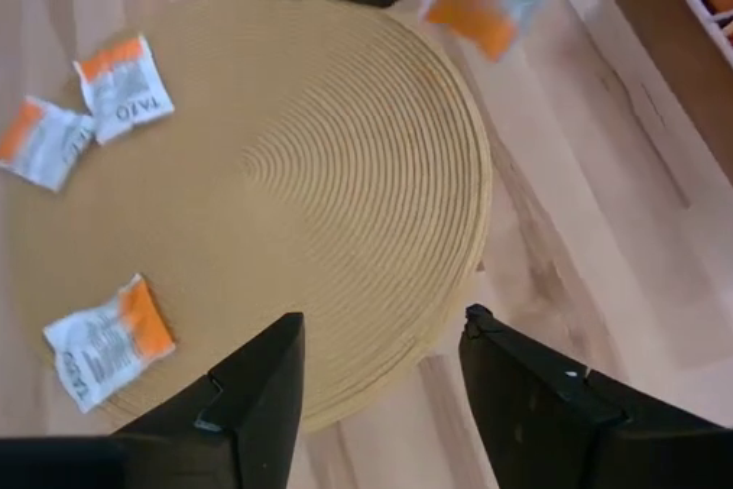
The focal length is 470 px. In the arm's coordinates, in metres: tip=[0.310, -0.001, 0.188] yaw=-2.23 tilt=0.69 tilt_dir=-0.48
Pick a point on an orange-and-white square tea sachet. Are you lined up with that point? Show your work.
Orange-and-white square tea sachet: pixel (112, 337)
Spot straight below the gripper: (408, 385)
Gap right in the image ≈ -0.196 m
Gap up in the image ≈ 0.031 m
Image right, in the arm's axes = (cos(yaw), sin(yaw)) = (cos(-2.23), sin(-2.23)) = (-0.612, -0.790)
Image up, in the arm's axes = (-sin(yaw), cos(yaw)) = (0.790, -0.612)
Move = gap right · image right + gap up · image up = -0.196 · (-0.612, -0.790) + 0.031 · (0.790, -0.612) = (0.144, 0.136) m
New position = tip + move = (0.310, -0.001) + (0.144, 0.136) = (0.454, 0.135) m
Length of the move = √(0.144² + 0.136²) = 0.198 m
Lined up (within 0.02 m)? 0.198 ≥ 0.02, so no
